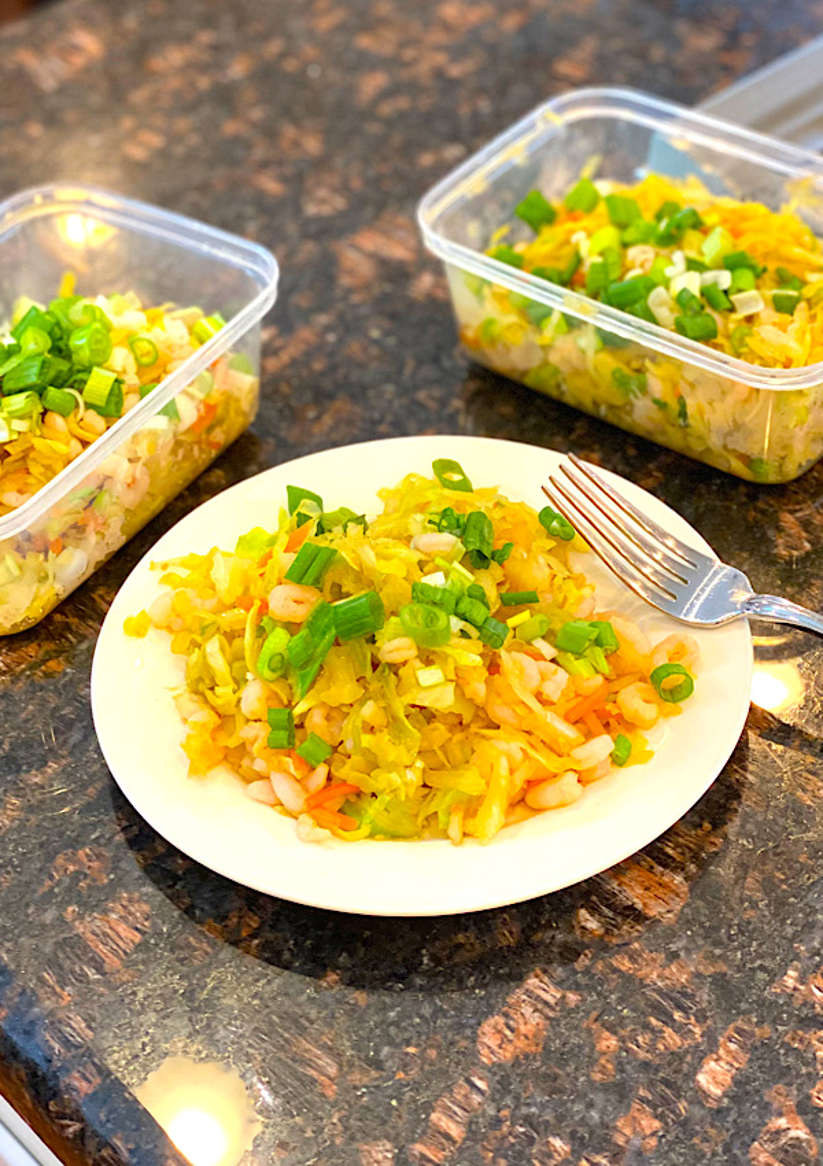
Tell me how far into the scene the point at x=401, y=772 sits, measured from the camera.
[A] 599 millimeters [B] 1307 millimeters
[A] 599 millimeters
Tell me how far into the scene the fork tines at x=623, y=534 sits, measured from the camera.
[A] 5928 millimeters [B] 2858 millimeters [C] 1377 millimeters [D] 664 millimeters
[D] 664 millimeters
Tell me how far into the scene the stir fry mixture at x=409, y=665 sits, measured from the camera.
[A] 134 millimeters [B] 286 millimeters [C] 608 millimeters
[C] 608 millimeters
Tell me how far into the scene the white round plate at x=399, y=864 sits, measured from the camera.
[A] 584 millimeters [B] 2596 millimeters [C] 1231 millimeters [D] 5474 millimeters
[A] 584 millimeters
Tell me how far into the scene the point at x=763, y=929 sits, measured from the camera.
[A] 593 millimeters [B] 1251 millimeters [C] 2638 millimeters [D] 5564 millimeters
[A] 593 millimeters
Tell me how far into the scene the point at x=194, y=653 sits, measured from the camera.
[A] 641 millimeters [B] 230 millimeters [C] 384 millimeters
[A] 641 millimeters
